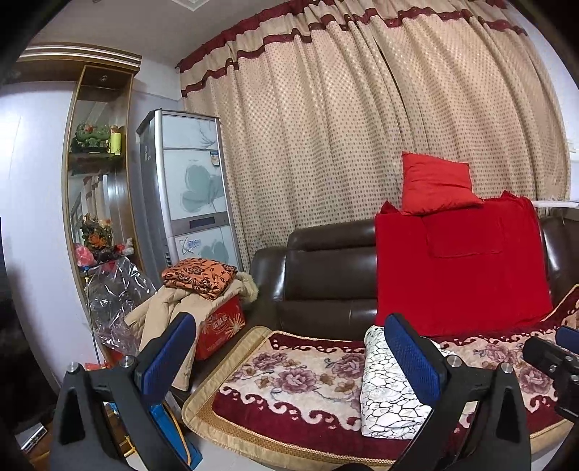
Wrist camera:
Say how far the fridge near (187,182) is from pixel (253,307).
around 787 millimeters
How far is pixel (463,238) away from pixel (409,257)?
around 266 millimeters
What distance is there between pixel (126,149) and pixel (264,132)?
around 894 millimeters
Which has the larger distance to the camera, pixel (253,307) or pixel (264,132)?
pixel (264,132)
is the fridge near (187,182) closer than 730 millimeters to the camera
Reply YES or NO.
NO
